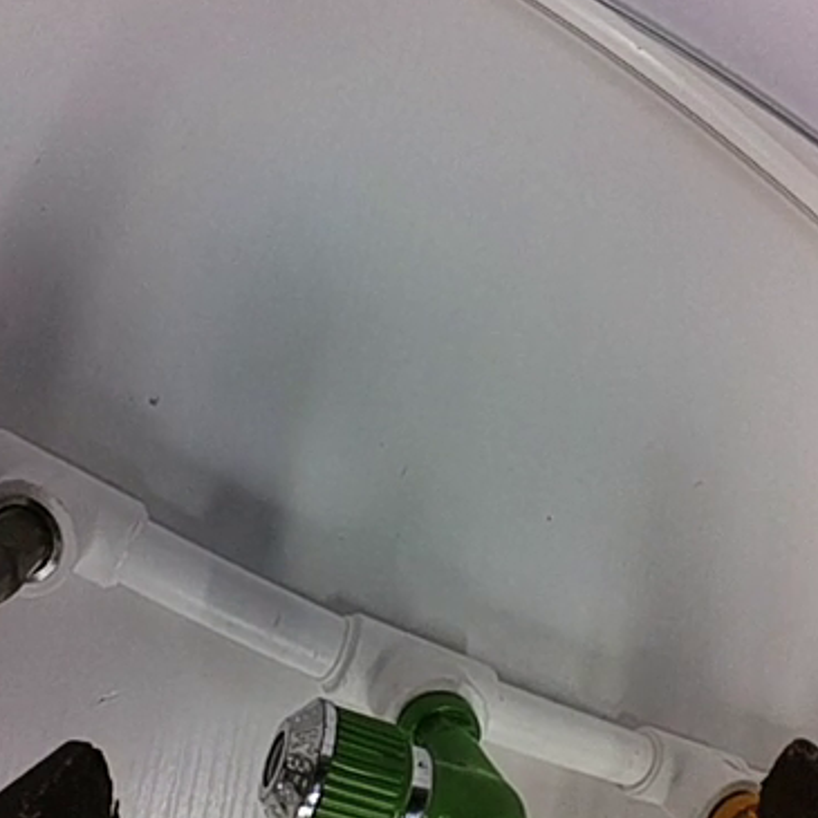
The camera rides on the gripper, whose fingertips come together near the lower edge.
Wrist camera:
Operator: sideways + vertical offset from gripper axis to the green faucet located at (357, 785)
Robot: To center the green faucet located at (357, 785) on the tool axis, the gripper moves 2.1 cm left and 6.1 cm down.
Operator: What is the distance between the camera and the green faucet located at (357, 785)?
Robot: In camera coordinates, the green faucet located at (357, 785) has a depth of 16.0 cm.
